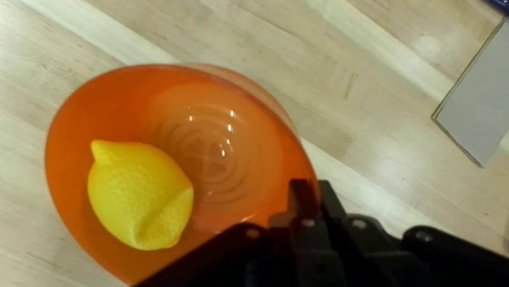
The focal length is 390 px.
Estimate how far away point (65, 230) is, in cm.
30.7
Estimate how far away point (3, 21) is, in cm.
29.2
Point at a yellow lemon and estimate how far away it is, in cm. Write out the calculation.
Location: (140, 196)
Endpoints: (135, 248), (144, 143)
Size in the image = √((144 - 135)² + (248 - 143)²) = 105 px
Actual size ≈ 4.9 cm
Distance = focal length · actual size / size in the image = 390 · 4.9 / 105 = 18.2 cm
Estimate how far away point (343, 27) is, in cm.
36.2
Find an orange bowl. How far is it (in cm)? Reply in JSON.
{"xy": [216, 169], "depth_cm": 20.1}
